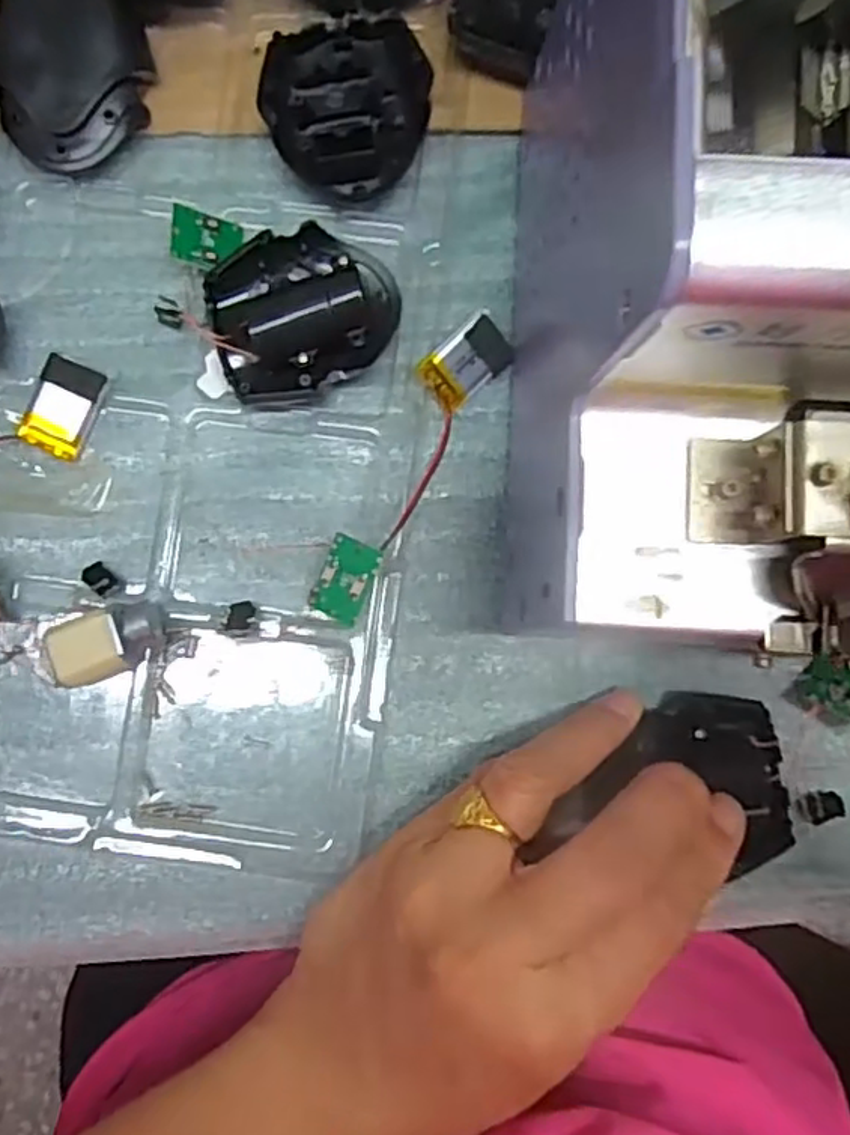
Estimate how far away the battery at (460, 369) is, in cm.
28.3
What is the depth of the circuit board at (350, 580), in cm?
27.4
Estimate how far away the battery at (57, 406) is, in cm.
28.1
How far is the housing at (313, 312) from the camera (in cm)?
27.7
